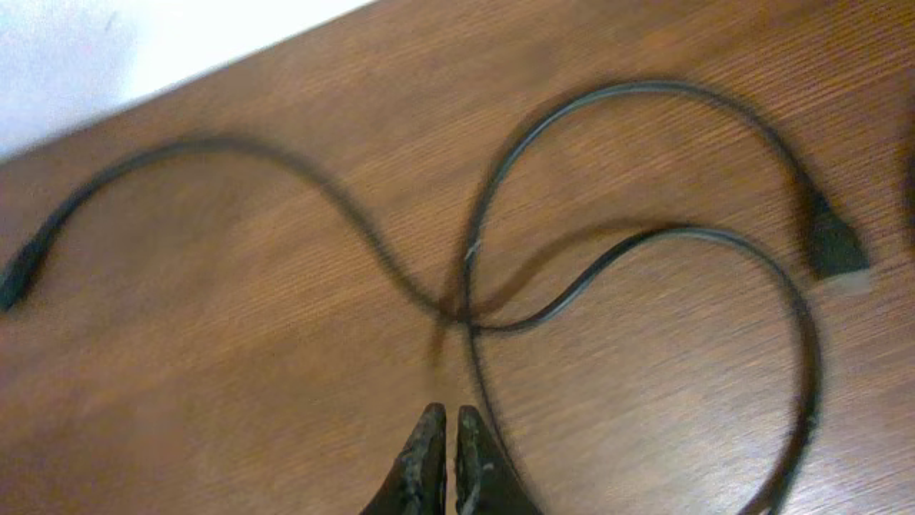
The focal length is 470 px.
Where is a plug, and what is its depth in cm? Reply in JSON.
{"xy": [837, 255], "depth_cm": 22.4}
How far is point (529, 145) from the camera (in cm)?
24.2
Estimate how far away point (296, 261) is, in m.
0.24
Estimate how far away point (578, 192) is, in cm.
23.8
